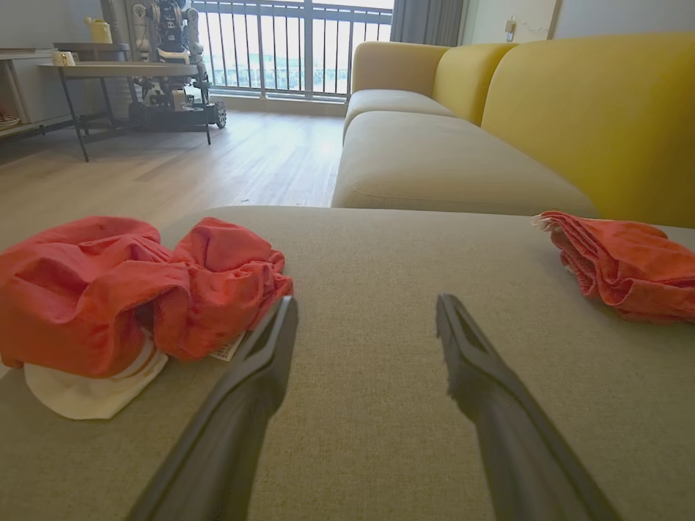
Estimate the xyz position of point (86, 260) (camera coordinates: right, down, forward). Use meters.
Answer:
(-0.211, 0.000, 0.295)

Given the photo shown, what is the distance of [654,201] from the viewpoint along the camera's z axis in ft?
2.22

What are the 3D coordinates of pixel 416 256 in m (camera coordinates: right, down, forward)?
(0.077, -0.004, 0.394)

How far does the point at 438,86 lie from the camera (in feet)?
8.41

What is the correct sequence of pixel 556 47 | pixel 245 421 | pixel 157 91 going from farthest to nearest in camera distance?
1. pixel 157 91
2. pixel 556 47
3. pixel 245 421

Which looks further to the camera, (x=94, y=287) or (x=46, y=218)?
(x=46, y=218)

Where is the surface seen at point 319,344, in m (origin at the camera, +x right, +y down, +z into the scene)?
(-0.021, 0.066, 0.277)

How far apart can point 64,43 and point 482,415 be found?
3329 millimetres

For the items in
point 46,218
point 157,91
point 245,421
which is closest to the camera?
point 245,421

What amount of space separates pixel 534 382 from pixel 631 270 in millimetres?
139

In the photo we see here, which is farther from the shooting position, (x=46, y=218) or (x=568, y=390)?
(x=46, y=218)

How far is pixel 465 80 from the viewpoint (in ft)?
6.23

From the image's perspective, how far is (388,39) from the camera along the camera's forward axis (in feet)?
11.88

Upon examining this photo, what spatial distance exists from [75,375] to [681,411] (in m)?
0.42

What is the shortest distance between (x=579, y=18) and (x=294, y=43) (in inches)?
116.57

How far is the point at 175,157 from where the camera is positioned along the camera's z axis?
214.2 cm

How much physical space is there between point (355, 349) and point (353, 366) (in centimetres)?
1.6

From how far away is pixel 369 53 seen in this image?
9.047 ft

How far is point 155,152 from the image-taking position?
222.7 cm

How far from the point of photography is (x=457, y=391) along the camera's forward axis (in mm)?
83

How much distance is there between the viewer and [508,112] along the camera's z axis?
1363 millimetres

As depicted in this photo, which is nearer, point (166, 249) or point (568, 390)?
point (568, 390)

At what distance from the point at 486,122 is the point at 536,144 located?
53.7 cm
